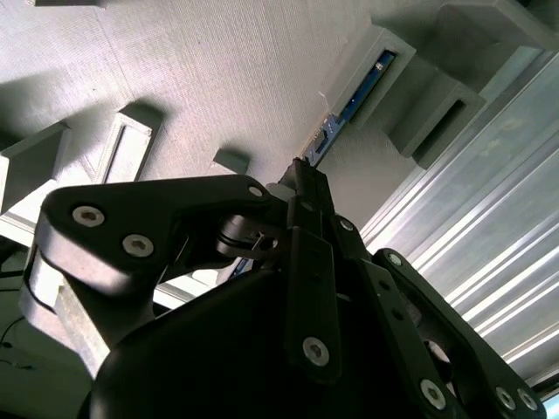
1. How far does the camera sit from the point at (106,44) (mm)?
148 mm
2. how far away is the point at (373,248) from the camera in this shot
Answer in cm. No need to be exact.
21 cm
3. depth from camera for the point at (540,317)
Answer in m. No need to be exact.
0.23 m
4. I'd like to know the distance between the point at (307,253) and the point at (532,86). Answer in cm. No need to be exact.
14 cm
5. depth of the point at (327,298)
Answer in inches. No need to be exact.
3 in
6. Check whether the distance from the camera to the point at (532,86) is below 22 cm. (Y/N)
Y
